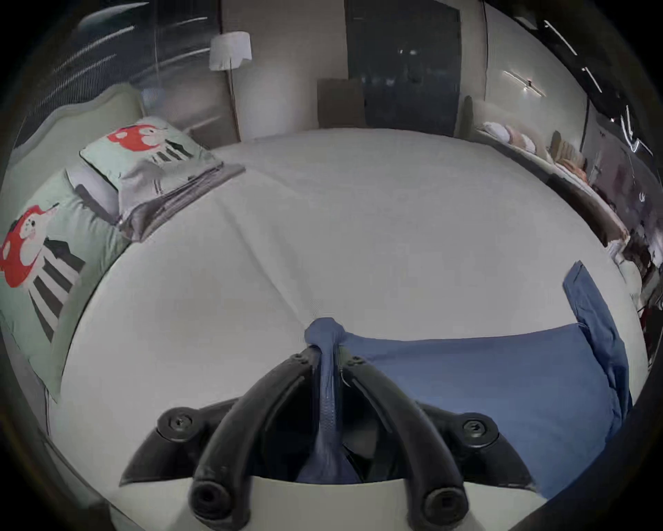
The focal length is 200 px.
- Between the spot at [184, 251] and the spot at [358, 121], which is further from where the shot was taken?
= spot at [358, 121]
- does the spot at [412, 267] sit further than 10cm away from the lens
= yes
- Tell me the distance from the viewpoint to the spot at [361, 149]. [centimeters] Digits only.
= 49.9
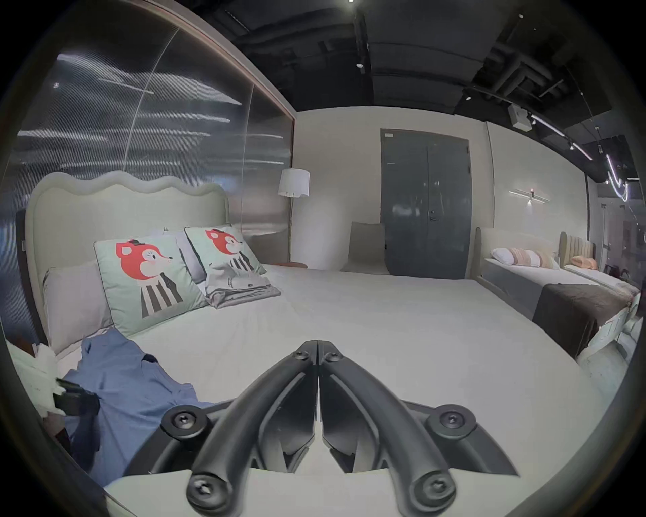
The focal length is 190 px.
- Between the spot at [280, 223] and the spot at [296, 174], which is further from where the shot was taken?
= spot at [280, 223]
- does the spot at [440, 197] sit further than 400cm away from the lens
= no
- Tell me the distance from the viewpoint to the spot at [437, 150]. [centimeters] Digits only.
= 221.6
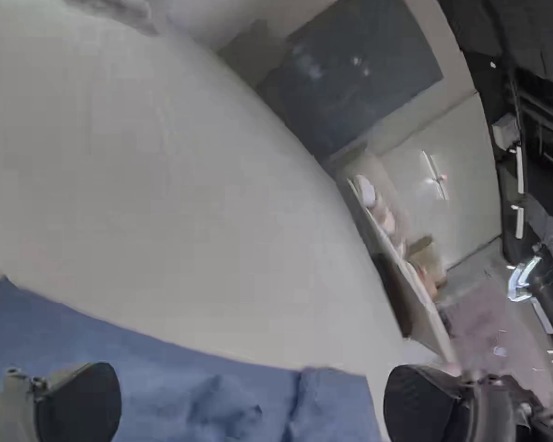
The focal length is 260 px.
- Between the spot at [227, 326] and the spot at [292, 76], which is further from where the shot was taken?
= spot at [292, 76]
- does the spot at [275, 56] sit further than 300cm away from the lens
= no
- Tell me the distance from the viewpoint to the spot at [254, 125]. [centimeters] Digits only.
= 77.7
